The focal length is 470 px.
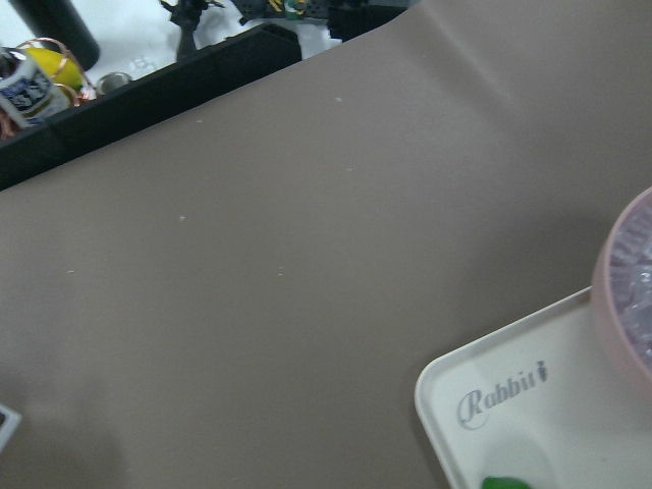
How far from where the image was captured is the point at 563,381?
0.401 metres

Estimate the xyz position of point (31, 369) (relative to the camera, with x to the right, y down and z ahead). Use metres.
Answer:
(-0.274, 0.113, 0.437)

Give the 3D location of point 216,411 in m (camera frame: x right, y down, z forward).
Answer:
(-0.095, 0.142, 0.410)

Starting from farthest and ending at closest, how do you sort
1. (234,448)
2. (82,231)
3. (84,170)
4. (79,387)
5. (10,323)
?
(84,170) → (82,231) → (10,323) → (79,387) → (234,448)

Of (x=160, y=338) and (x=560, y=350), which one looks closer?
(x=560, y=350)

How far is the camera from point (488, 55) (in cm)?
55.3

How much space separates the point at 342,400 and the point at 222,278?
0.163 metres

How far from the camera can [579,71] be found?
0.535 m

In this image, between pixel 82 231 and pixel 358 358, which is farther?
pixel 82 231

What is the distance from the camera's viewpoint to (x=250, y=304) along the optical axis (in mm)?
448

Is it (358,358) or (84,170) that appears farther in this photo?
(84,170)

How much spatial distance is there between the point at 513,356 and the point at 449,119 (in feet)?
0.853

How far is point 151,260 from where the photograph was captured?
0.474m

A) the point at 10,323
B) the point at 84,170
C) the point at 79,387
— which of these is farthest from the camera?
the point at 84,170

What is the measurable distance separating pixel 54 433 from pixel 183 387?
0.118 metres

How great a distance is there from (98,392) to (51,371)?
0.172 feet

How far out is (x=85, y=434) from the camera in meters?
0.410

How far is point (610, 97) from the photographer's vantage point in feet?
1.698

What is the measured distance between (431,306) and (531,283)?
9.5cm

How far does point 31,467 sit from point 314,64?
0.497m

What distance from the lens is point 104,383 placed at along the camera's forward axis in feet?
1.402

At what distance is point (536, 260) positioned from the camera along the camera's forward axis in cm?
44.7

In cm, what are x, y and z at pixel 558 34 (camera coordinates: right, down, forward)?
(27.5, -25.3, 55.9)
